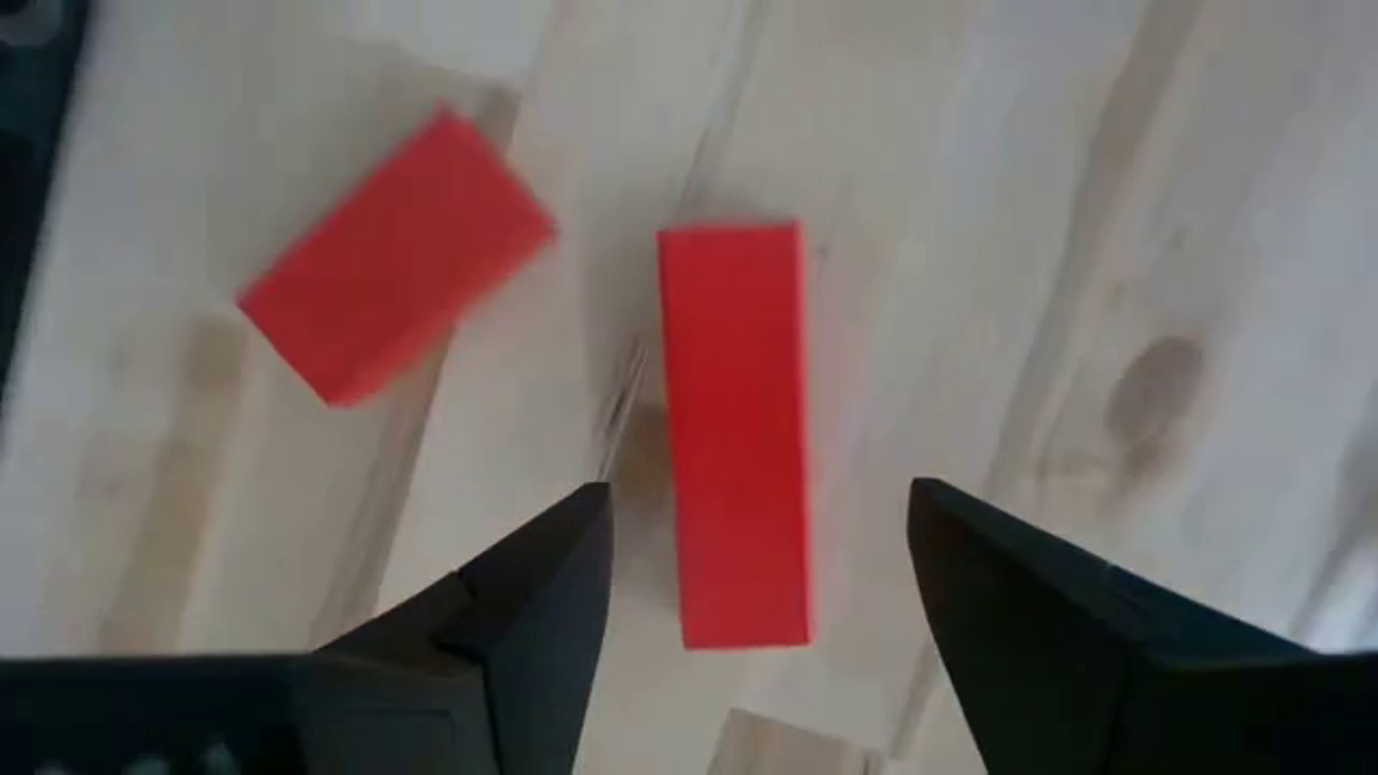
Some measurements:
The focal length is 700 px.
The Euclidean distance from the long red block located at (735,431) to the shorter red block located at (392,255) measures 0.08 m.
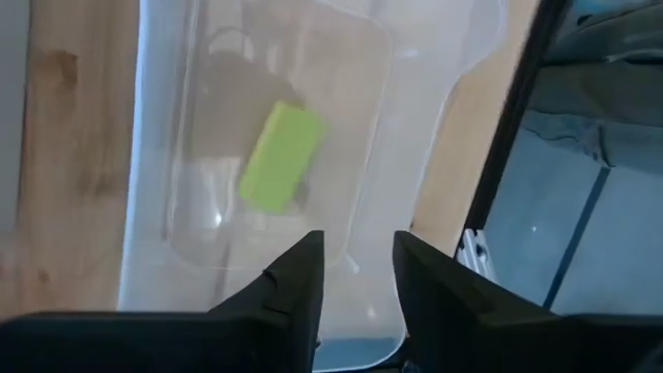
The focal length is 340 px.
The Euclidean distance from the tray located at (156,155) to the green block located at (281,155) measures 0.07 m.
